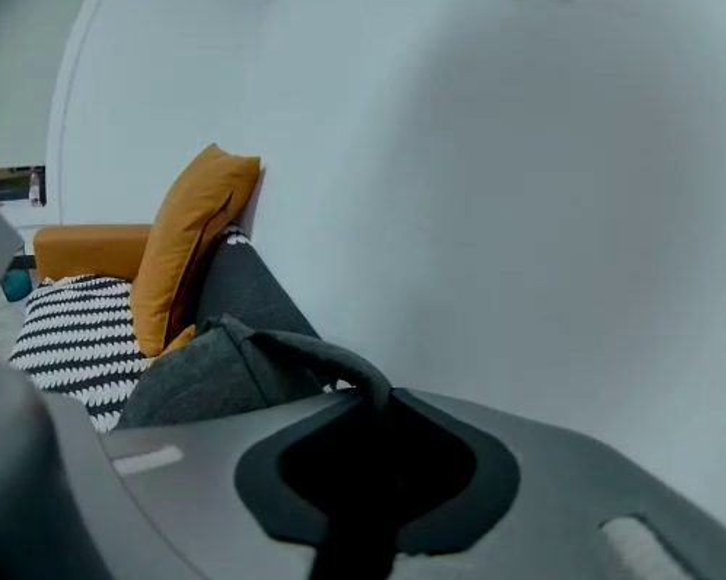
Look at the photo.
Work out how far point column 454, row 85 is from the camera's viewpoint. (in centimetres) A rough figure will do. 11cm
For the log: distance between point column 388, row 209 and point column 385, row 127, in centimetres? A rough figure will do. 7cm
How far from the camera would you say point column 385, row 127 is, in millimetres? 162mm
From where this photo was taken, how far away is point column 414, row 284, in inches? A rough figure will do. 6in
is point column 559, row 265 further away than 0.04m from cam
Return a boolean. true
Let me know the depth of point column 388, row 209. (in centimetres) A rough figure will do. 17cm
